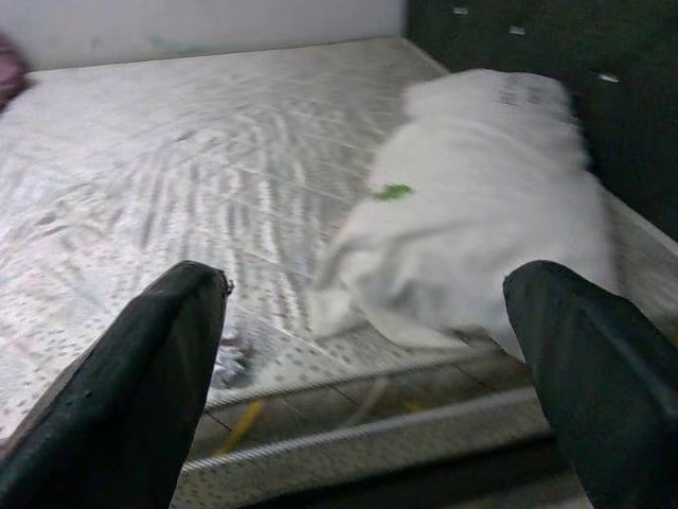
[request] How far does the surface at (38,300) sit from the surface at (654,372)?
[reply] approximately 71.3cm
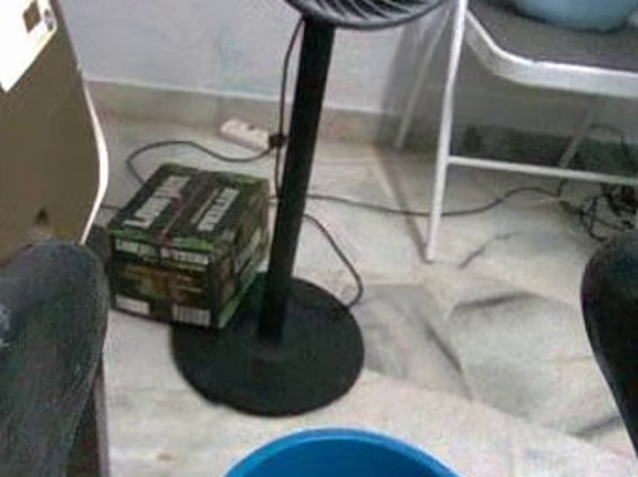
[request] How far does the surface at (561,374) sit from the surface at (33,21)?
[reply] approximately 97.8cm
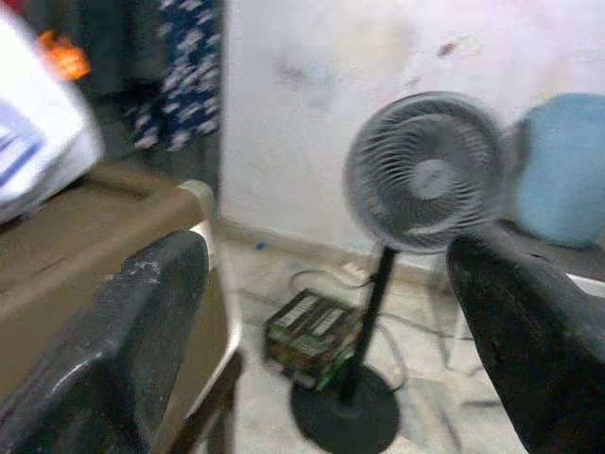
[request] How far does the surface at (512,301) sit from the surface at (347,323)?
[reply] approximately 98.5cm
